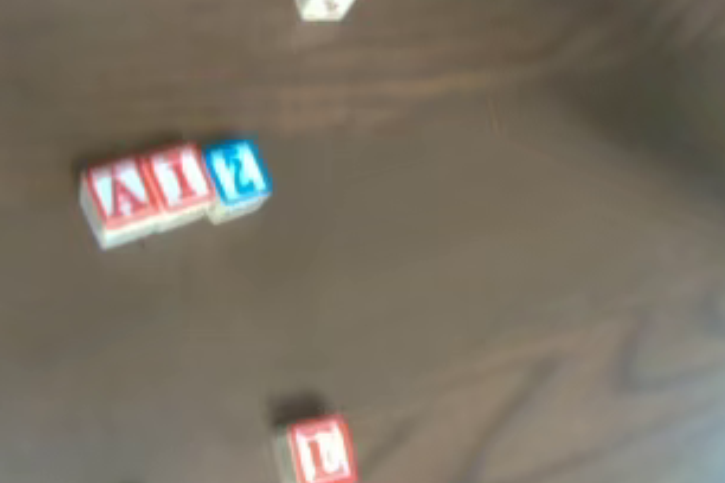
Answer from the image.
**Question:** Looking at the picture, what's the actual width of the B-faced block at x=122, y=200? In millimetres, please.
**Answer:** Looks like 34 mm.

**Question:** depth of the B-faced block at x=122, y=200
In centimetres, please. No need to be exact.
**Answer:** Depth: 38 cm.

